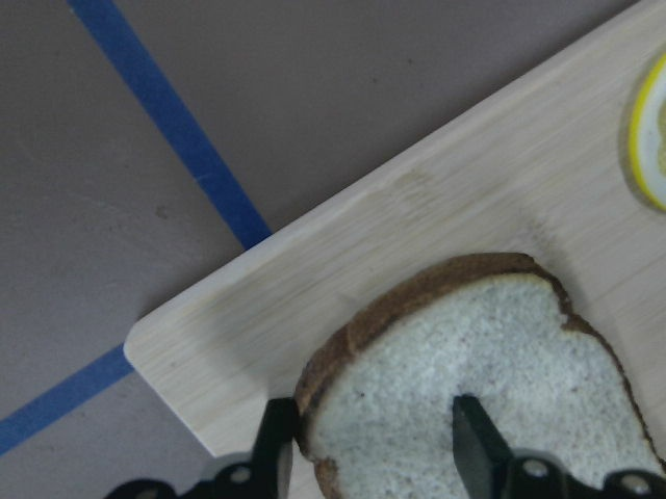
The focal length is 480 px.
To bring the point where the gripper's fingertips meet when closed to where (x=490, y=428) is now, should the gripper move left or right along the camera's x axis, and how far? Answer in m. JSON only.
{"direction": "right", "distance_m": 0.031}

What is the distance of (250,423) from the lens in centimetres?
15.0

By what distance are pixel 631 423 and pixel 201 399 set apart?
0.456ft

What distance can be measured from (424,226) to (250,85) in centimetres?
6.5

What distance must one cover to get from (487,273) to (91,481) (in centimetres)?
14.8

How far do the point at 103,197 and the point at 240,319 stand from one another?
0.053 metres

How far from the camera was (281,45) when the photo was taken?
0.446 ft

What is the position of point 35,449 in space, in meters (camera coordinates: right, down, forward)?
(-0.099, 0.066, 0.156)

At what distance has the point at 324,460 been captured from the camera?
142 millimetres

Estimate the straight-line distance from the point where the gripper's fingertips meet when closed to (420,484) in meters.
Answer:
0.023

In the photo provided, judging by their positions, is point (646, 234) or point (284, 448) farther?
point (646, 234)

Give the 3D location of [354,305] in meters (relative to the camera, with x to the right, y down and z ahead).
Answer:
(0.005, 0.018, 0.145)

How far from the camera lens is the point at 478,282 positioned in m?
0.134

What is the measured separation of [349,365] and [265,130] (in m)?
0.072

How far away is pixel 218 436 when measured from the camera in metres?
0.150

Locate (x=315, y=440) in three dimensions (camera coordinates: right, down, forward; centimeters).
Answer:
(-0.7, 5.7, 14.0)

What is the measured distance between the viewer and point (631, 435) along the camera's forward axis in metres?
0.159

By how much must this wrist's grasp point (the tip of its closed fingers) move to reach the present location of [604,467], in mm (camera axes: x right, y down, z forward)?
(78, 14, 2)

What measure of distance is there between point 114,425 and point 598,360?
0.156 meters

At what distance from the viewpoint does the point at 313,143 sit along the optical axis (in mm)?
145

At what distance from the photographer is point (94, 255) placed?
5.61 inches

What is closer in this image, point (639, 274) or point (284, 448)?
point (284, 448)

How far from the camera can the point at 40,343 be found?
0.147 metres

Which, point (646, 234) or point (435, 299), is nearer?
point (435, 299)
